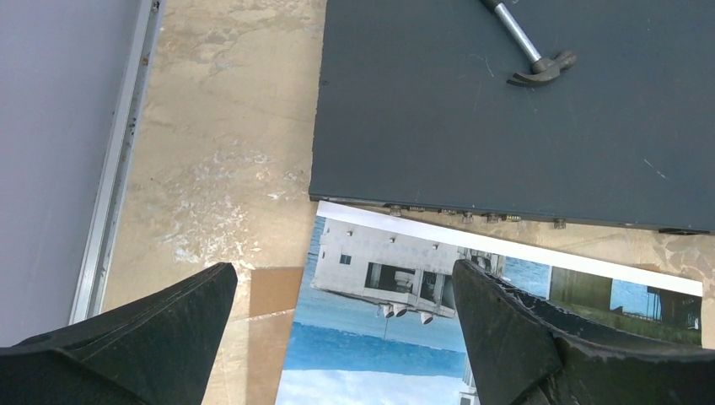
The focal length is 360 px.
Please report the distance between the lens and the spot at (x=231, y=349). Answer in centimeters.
From where the picture was taken, the spot at (x=231, y=349) is about 30.5 centimeters away.

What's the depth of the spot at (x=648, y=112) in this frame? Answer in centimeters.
The range from the camera to the spot at (x=648, y=112) is 34.8 centimeters.

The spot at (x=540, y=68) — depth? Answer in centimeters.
The estimated depth of the spot at (x=540, y=68) from the camera is 32.8 centimeters.

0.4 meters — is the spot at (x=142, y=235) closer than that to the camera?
Yes

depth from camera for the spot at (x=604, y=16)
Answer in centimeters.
Relative to the camera, the spot at (x=604, y=16) sits at a depth of 36.2 centimeters.

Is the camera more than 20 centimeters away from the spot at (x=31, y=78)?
Yes

